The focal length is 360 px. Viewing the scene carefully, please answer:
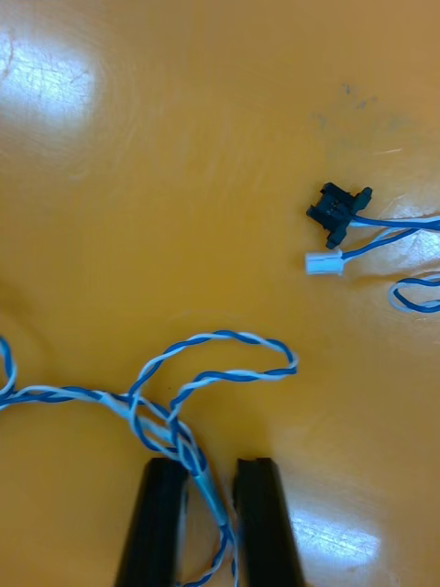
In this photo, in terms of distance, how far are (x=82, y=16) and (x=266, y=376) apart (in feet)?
0.313

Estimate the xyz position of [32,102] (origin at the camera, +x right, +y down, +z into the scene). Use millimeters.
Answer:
(-42, -44, 83)

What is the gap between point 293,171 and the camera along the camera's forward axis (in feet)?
0.281

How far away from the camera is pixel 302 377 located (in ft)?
0.319

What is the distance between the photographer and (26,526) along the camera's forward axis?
0.361ft

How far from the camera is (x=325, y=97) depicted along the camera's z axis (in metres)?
0.082

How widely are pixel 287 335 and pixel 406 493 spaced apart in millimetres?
63

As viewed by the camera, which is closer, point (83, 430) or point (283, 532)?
point (283, 532)

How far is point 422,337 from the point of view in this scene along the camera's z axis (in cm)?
9.4

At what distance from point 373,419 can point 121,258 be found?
8.1cm

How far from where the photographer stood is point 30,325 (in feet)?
0.310

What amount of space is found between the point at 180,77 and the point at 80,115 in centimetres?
2.5

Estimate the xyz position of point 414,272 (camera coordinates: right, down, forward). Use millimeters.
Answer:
(51, -5, 90)

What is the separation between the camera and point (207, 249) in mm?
90

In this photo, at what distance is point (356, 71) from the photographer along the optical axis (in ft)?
0.265

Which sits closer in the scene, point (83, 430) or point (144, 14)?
point (144, 14)

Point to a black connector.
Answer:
(338, 208)
